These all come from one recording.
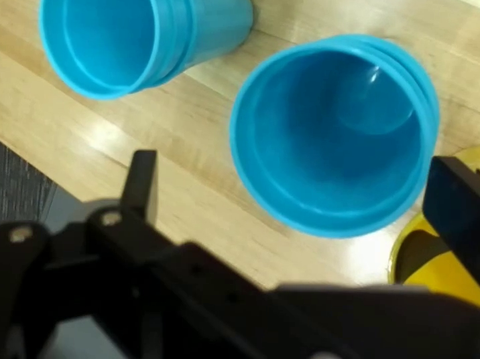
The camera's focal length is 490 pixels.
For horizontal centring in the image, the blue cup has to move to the left.
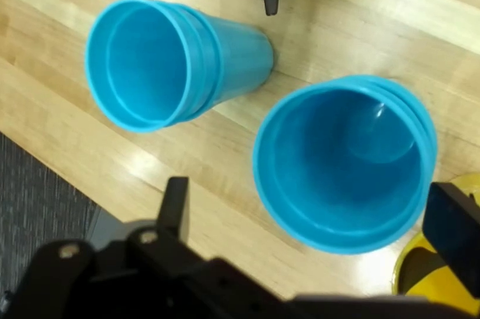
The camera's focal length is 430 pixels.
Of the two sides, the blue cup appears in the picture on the right.
